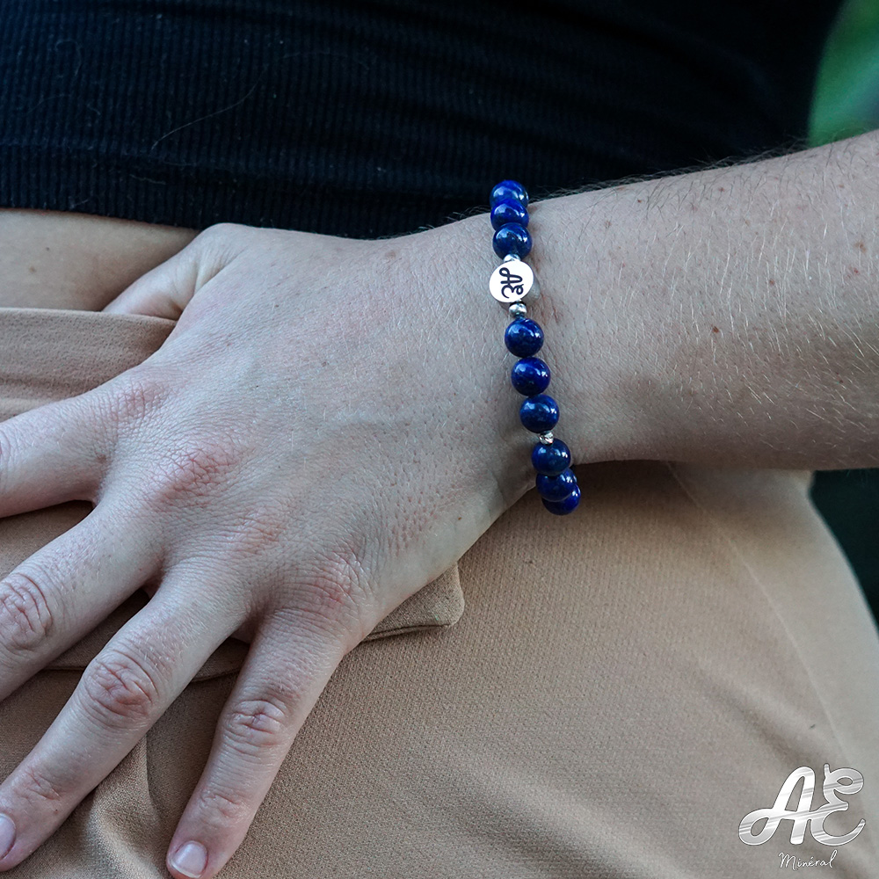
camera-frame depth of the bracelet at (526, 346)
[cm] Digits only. 23.7
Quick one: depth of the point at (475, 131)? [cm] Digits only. 27.8
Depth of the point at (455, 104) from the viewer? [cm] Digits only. 27.6
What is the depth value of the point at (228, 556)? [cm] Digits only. 22.9
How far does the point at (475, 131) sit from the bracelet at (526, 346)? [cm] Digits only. 6.7
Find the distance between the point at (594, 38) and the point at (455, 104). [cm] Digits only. 4.0
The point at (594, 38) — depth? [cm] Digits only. 28.6
